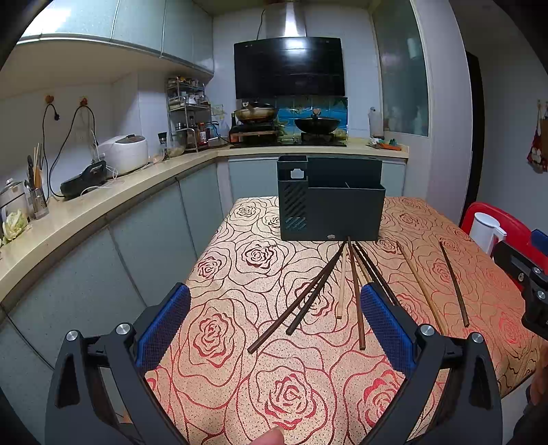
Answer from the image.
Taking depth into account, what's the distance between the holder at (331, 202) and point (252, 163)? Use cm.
Around 94.3 cm
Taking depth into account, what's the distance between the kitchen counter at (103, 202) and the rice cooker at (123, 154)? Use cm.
Around 53.8 cm
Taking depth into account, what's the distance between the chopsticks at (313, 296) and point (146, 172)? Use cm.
Around 87.9 cm
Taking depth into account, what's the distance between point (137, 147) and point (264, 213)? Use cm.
Around 83.7 cm
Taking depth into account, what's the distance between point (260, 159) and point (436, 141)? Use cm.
Around 100.1 cm
